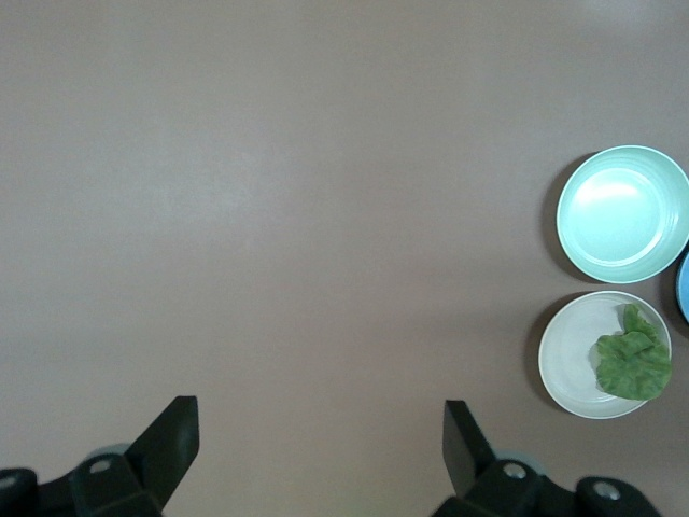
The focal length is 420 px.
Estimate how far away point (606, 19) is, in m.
0.59
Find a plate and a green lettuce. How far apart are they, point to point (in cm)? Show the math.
Plate: at (622, 207), depth ≈ 61.4 cm
Green lettuce: at (635, 371), depth ≈ 62.6 cm
Difference across the image ≈ 24.8 cm
Depth difference = 62.6 - 61.4 = 1.2 cm
Distance = √(difference across the image² + depth difference²) = √(24.8² + 1.2²) = 24.8 cm
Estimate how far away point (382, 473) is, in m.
0.66
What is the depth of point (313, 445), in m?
0.66
